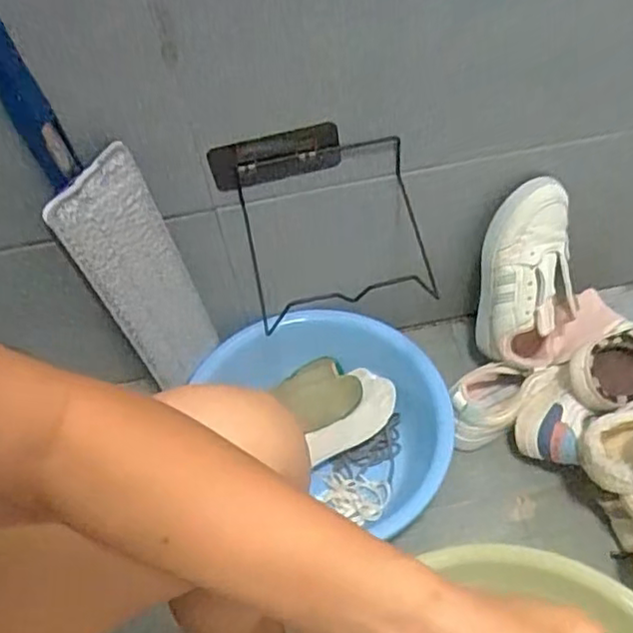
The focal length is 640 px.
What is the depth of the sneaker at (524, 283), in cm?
78.0
